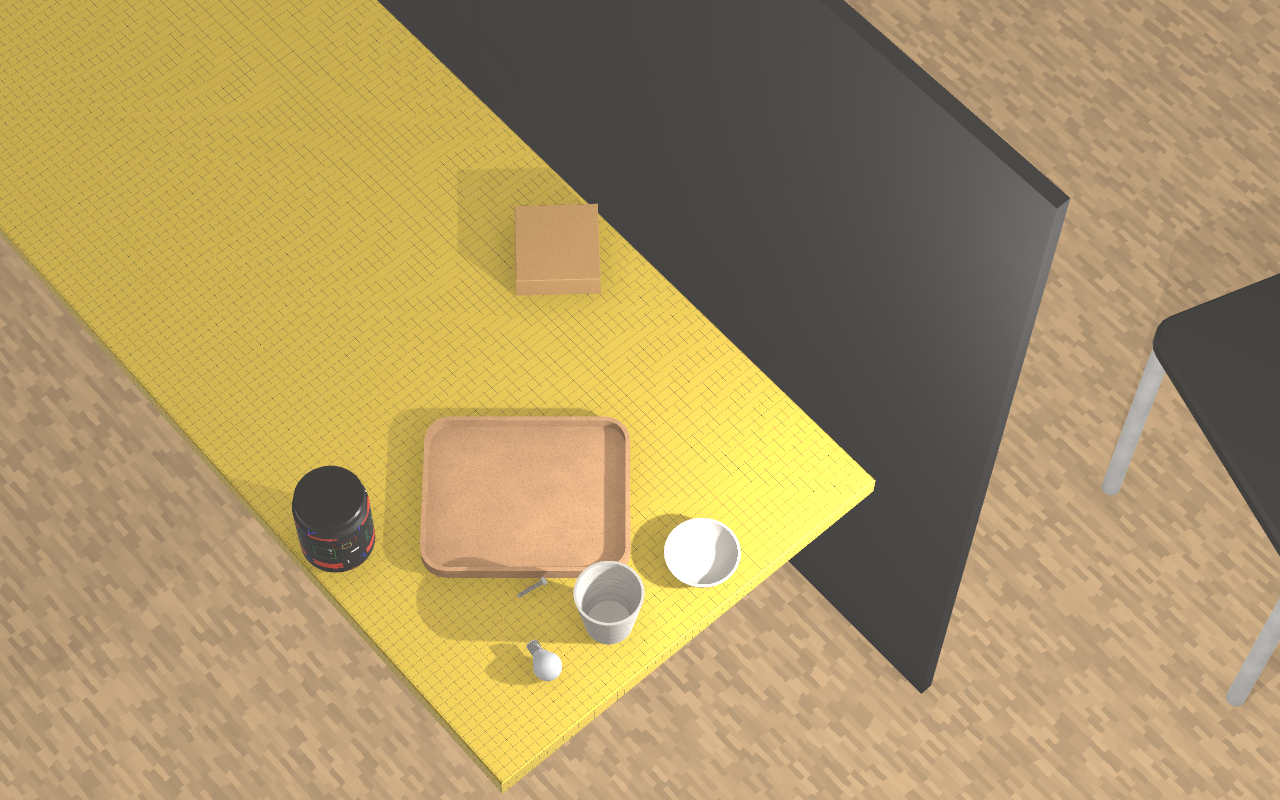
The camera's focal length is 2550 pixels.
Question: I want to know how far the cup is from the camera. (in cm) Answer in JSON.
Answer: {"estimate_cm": 280}

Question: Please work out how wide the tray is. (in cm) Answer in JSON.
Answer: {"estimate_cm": 23}

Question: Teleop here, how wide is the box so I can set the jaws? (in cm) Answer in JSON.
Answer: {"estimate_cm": 10}

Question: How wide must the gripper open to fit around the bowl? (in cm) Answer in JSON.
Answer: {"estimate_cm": 8}

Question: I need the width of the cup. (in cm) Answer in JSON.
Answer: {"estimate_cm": 7}

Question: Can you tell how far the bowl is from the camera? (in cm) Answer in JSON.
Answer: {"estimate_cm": 283}

